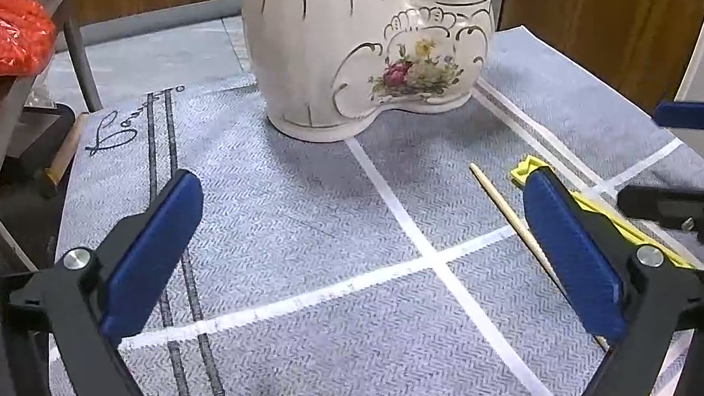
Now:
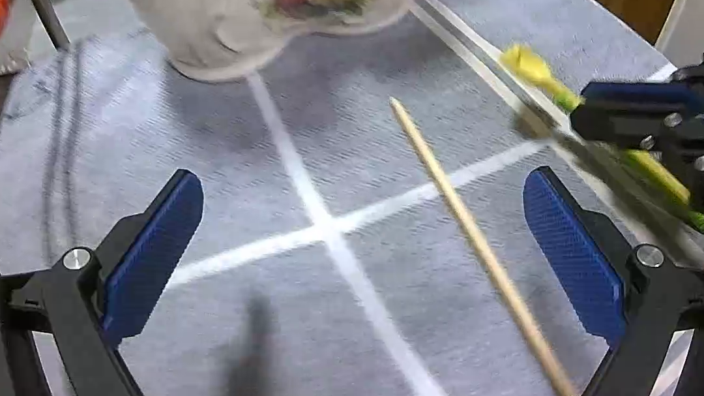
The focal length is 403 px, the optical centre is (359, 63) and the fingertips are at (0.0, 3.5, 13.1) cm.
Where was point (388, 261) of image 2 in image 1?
[484, 282]
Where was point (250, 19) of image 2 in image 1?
[364, 91]
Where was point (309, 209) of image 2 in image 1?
[416, 244]
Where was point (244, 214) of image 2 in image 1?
[362, 249]
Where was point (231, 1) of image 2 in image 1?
[355, 75]
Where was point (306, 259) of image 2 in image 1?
[419, 282]
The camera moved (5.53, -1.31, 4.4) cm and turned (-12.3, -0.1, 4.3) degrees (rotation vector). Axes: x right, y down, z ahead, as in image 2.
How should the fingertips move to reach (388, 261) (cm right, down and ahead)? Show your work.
Same point in image 1: (484, 282)
Lens distortion: too large to triangulate
Estimated depth ≈ 13.9 cm
Right of the camera ≈ 1.1 cm
Down from the camera ≈ 7.5 cm
Offset = (right, down, depth) − fingertips = (1.1, 7.5, 13.9) − (0.0, 3.5, 13.1) = (1.1, 4.0, 0.8) cm
Between the fingers? no
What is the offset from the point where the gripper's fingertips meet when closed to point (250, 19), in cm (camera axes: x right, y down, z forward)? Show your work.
Same point in image 1: (364, 91)
Lens distortion: small
Corrected for the turn = (364, 91) rotated by (12.3, 0.1, -4.3) degrees = (364, 4)
Disparity in x = 364 − 250 = 114 px
Pixels from centre = 364 − 359 = 5 px
Depth = (focal length × move right − pixels from centre × move ahead) ÷ disparity = (403 × 5.53 − 5 × 4.4) ÷ 114 = (2228.59 − 22) ÷ 114 = 2206.59 ÷ 114 = 19.4 cm
Right of the camera ≈ -5.4 cm
Down from the camera ≈ -2.2 cm
Offset = (right, down, depth) − fingertips = (-5.4, -2.2, 19.4) − (0.0, 3.5, 13.1) = (-5.4, -5.7, 6.3) cm
Between the fingers? no
